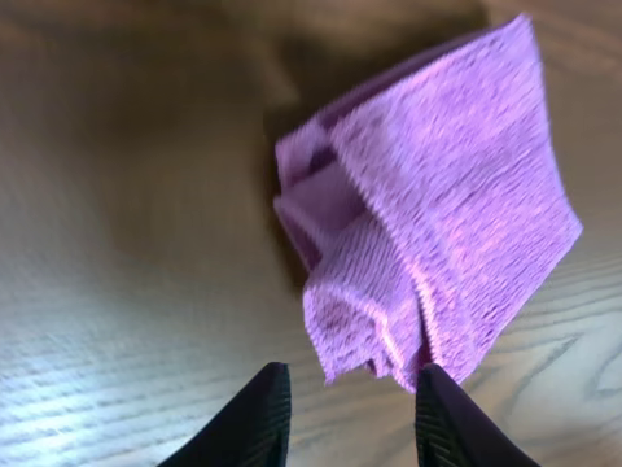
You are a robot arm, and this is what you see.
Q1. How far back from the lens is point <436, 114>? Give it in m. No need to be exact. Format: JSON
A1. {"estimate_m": 0.16}

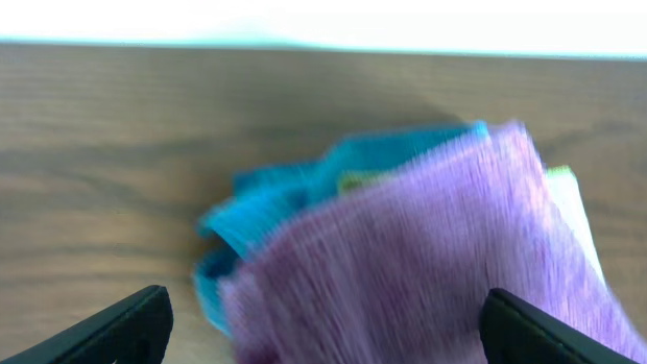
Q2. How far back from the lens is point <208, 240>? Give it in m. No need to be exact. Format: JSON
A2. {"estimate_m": 0.19}

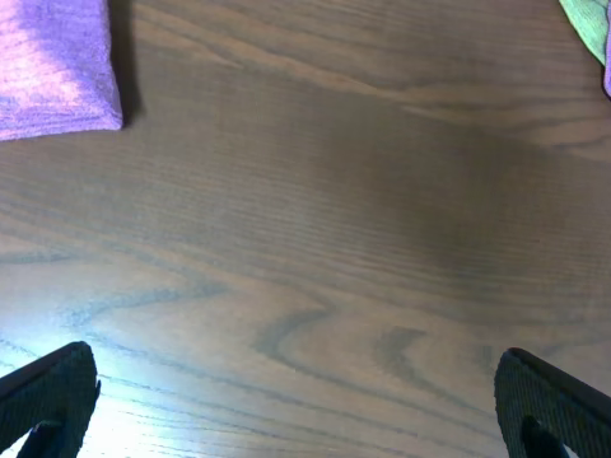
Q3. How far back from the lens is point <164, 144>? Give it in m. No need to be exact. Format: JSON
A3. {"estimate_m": 0.32}

